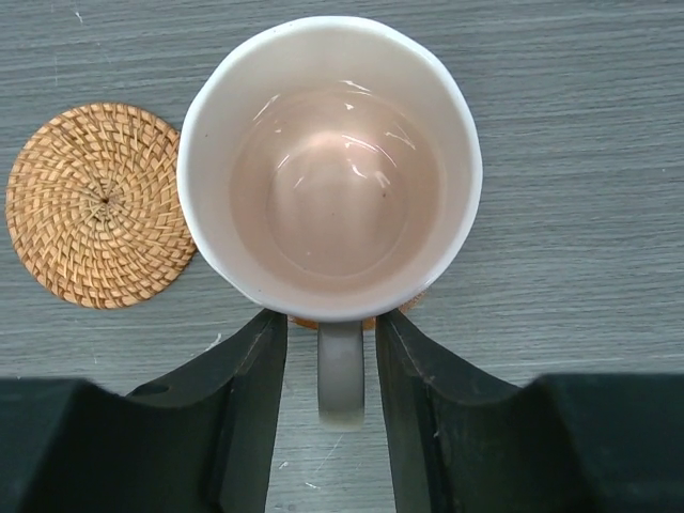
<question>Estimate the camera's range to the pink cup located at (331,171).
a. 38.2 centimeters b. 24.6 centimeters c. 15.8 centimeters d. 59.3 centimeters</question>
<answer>c</answer>
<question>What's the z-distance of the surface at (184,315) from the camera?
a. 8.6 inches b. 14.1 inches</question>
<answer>a</answer>
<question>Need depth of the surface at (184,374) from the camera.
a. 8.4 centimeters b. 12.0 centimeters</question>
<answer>a</answer>
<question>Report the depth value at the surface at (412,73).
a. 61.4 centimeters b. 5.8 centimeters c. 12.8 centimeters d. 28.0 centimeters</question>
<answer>c</answer>
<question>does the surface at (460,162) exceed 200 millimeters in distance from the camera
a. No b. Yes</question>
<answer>a</answer>
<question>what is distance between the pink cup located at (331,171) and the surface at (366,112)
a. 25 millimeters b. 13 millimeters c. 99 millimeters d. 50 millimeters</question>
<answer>a</answer>
